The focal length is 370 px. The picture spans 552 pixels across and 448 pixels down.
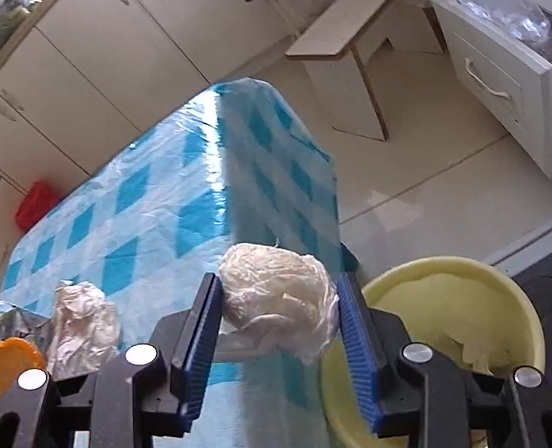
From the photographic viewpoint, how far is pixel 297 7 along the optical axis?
0.957 metres

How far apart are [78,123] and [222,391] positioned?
151.8 centimetres

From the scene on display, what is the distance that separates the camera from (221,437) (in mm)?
181

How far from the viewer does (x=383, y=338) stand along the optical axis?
0.293ft

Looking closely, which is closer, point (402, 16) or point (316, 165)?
point (316, 165)

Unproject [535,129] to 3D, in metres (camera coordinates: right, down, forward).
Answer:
(0.381, -0.132, 0.437)

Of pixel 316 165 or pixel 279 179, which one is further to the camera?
pixel 316 165

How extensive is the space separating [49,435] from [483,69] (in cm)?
66.9

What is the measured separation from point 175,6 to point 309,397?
1255 millimetres

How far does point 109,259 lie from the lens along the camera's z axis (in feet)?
1.184

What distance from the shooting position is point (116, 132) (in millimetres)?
1447

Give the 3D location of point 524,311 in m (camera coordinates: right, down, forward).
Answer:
(0.220, 0.082, 0.273)

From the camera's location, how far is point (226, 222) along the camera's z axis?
288mm

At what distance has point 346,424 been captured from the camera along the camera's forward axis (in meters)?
0.314

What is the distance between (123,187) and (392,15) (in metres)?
0.832

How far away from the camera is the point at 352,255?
0.694 meters

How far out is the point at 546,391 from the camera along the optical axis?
60 millimetres

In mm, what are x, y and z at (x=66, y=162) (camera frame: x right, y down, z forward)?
(-968, -268, 1511)

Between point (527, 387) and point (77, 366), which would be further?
point (77, 366)

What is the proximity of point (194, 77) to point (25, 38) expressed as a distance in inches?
28.25

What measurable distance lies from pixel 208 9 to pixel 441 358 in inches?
51.95

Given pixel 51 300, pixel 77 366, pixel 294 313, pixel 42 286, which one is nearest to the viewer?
pixel 294 313

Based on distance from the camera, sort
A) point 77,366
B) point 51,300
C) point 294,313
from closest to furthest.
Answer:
point 294,313
point 77,366
point 51,300
